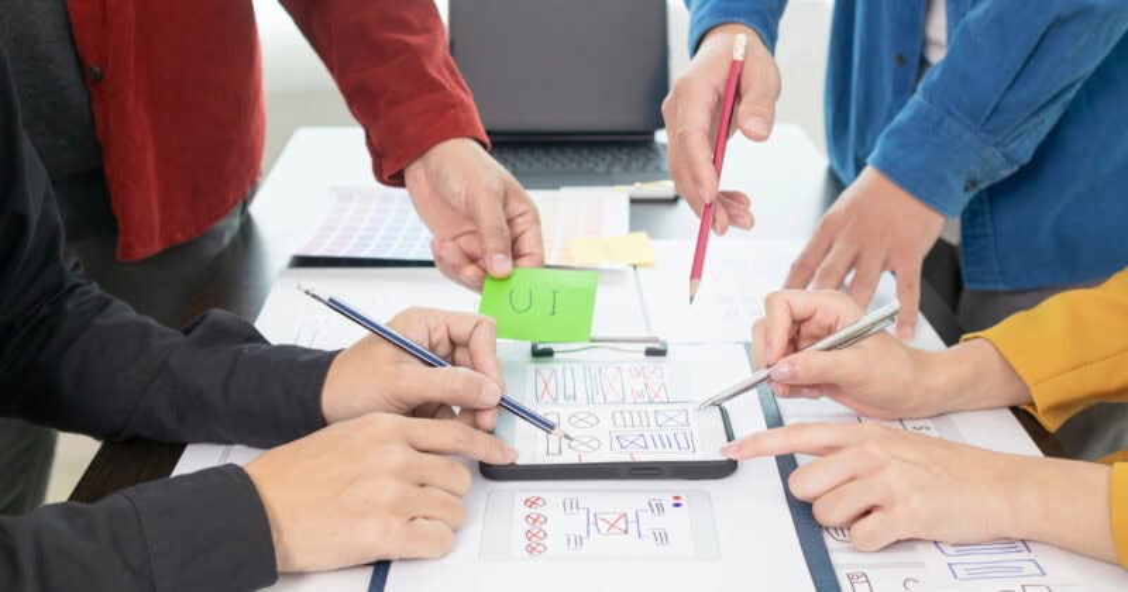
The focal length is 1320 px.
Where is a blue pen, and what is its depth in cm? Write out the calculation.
Pixel: (422, 353)
Edge pixels: (298, 282), (571, 437)
Apparent size = sqrt((571 - 298)**2 + (437 - 282)**2) = 314 px
Actual size ~ 17.2 cm
Distance = focal length * actual size / apparent size = 1320 * 17.2 / 314 = 72.3 cm
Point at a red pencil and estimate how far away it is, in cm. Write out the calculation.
Pixel: (718, 161)
Edge pixels: (690, 302), (740, 34)
Apparent size = sqrt((740 - 690)**2 + (302 - 34)**2) = 273 px
Actual size ~ 16.8 cm
Distance = focal length * actual size / apparent size = 1320 * 16.8 / 273 = 81.2 cm
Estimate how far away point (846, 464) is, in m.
0.694
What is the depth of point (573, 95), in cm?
109.6
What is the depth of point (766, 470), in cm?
72.3
